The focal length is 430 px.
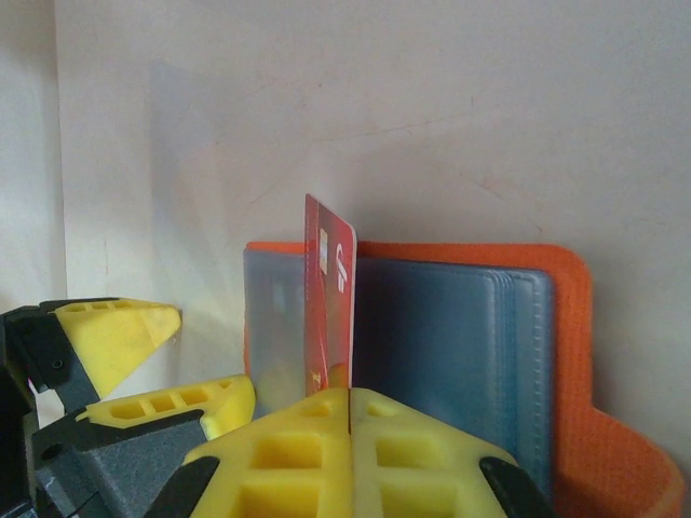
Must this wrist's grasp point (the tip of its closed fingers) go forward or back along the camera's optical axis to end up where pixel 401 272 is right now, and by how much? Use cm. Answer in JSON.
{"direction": "forward", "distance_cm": 2.3}

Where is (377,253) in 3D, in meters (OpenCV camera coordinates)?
(0.010, -0.002, 0.131)

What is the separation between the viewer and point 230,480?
0.193ft

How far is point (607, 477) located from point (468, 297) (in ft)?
0.145

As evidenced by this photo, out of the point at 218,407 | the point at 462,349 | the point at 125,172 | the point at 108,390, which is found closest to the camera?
the point at 462,349

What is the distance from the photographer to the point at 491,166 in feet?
0.342

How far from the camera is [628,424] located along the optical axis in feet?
0.278

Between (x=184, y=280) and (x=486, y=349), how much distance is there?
0.200 meters

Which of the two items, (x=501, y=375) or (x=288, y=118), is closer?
(x=501, y=375)

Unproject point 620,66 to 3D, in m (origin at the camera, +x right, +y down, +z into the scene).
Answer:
(0.055, -0.038, 0.083)

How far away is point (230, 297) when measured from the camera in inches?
8.22

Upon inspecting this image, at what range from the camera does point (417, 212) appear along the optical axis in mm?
122

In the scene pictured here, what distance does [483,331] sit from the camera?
97mm

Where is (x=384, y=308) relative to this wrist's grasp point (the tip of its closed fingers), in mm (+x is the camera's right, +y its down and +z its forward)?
(10, -20, 28)

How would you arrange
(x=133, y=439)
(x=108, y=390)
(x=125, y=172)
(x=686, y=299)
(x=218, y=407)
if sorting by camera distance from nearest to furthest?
(x=686, y=299), (x=133, y=439), (x=218, y=407), (x=108, y=390), (x=125, y=172)

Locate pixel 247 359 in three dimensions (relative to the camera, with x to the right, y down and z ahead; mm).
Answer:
(-43, 45, 190)

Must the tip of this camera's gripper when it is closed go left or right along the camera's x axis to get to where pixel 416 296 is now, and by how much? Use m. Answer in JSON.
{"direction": "right", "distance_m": 0.018}

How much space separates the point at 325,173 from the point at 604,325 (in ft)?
0.323

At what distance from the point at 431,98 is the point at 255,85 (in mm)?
96

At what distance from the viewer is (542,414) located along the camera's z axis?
3.46 inches

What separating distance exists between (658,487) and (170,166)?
10.44 inches

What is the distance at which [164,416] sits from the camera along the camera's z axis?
14.4 cm

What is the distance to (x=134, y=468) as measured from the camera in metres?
0.132

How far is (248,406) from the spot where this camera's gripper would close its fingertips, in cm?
9.5

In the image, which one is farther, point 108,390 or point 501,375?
point 108,390

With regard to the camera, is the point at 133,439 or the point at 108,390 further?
the point at 108,390
